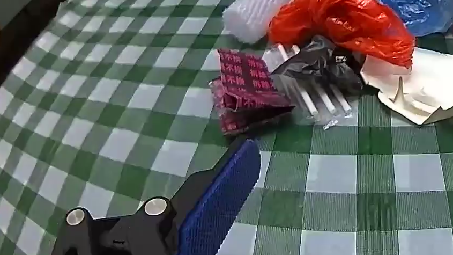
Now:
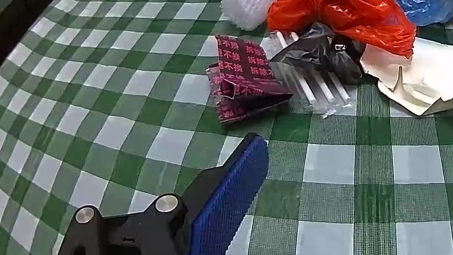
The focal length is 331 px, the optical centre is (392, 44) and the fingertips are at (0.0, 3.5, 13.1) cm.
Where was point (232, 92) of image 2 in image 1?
[235, 105]
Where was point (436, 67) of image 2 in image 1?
[435, 77]
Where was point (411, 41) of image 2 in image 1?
[411, 51]
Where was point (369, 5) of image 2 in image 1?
[368, 17]
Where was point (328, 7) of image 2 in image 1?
[328, 19]
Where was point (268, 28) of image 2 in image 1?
[270, 41]
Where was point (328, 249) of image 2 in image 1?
out of view
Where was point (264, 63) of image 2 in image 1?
[265, 76]
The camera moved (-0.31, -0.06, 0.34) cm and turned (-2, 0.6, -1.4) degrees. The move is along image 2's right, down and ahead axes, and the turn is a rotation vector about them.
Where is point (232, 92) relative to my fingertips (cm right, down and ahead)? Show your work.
In image 1: (235, 105)
Lens distortion: too large to triangulate
Depth ≈ 20.9 cm
Right of the camera ≈ -11.1 cm
Down from the camera ≈ 3.3 cm
Offset = (right, down, depth) - fingertips = (-11.1, 3.3, 20.9) - (0.0, 3.5, 13.1) = (-11.1, -0.2, 7.8) cm
Would the fingertips close on that exact spot? no
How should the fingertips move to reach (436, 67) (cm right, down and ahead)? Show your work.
In image 1: (435, 77)
Lens distortion: small
With the camera's turn undone = (435, 77) rotated by (2, -0.6, 1.4) degrees = (431, 66)
Shift in x = 431 - 436 = -5 px, too small to triangulate
Depth ≈ 27.2 cm
Right of the camera = (x - centre x) × depth / focal length = (436 - 392) × 27.2 / 331 = 3.6 cm
Down from the camera = (y - centre y) × depth / focal length = (67 - 44) × 27.2 / 331 = 1.9 cm
Offset = (right, down, depth) - fingertips = (3.6, 1.9, 27.2) - (0.0, 3.5, 13.1) = (3.6, -1.6, 14.1) cm
Would the fingertips close on that exact spot? no
